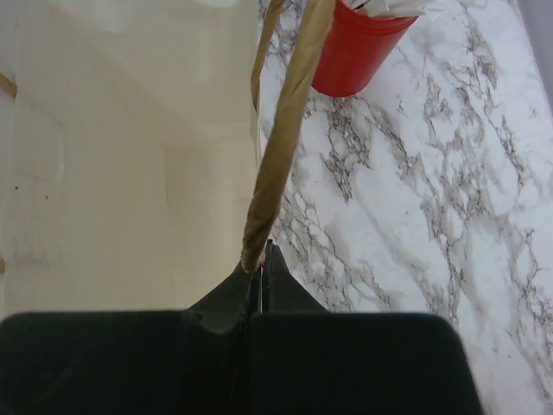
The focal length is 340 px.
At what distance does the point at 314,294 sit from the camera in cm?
42.1

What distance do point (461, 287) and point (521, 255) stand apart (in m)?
0.10

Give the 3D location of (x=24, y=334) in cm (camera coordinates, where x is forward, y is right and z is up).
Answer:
(3.3, -2.5, -1.2)

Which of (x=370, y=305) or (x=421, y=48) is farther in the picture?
(x=421, y=48)

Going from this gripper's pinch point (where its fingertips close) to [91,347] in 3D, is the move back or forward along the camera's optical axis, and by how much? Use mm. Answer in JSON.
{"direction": "back", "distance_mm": 117}

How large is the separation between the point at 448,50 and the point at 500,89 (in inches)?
3.68

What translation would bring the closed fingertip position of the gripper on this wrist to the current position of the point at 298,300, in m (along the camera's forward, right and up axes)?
(-0.063, 0.011, -0.003)

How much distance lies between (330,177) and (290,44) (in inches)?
7.44

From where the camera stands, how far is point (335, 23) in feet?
1.07

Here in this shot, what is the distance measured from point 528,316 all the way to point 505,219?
0.431 feet

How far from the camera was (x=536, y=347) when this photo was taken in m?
0.44

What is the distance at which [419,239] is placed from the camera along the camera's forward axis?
0.44m

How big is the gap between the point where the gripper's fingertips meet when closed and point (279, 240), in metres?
0.28

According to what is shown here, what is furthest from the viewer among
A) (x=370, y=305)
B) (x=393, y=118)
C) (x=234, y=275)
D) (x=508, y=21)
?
(x=508, y=21)

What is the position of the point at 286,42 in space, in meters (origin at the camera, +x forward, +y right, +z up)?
(0.455, 0.010, 0.224)

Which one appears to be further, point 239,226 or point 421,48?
point 421,48

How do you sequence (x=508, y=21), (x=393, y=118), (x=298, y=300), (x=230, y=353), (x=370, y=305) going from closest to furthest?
(x=230, y=353) → (x=298, y=300) → (x=370, y=305) → (x=393, y=118) → (x=508, y=21)

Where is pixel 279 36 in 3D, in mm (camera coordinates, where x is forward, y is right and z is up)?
(455, 1, 232)

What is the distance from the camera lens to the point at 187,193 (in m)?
0.38

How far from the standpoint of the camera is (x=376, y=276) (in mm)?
432

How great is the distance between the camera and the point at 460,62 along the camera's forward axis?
48.0 cm

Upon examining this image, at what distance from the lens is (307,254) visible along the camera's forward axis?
426 millimetres

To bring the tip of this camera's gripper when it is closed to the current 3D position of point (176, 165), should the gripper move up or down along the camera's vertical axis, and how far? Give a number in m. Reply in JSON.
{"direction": "up", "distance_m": 0.068}

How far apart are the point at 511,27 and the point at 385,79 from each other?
220 mm

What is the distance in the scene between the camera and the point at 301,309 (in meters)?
0.08

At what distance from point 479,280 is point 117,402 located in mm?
508
